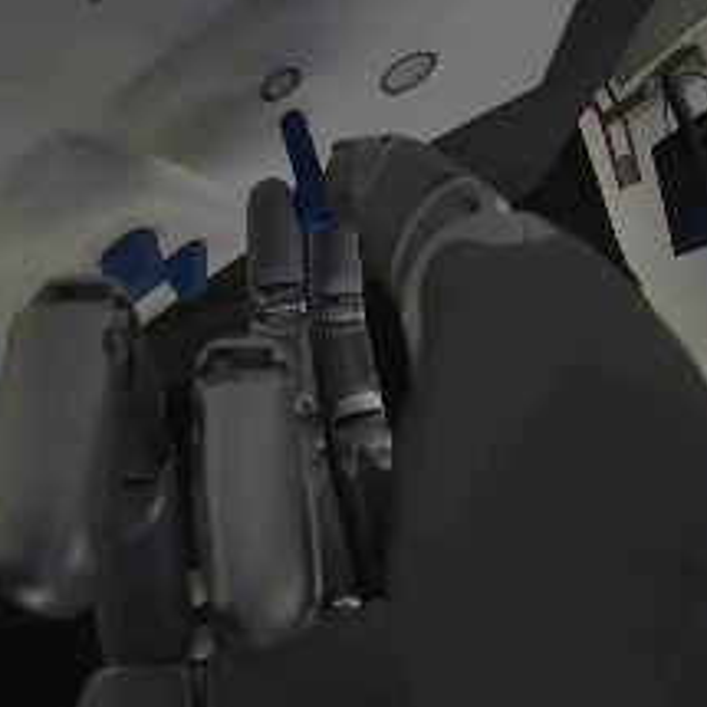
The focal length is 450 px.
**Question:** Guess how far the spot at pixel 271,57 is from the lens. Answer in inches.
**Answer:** Depth: 4.3 in.

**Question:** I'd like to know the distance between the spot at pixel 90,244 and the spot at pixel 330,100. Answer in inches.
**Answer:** 3.8 in or so.

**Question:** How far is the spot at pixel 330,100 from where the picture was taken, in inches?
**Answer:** Depth: 5.7 in.

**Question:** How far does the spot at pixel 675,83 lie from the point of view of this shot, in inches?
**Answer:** Maybe 37.9 in.

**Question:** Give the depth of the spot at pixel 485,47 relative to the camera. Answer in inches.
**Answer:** About 6.3 in.

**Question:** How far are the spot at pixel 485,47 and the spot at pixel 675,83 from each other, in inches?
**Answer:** Estimated: 51.0 in.

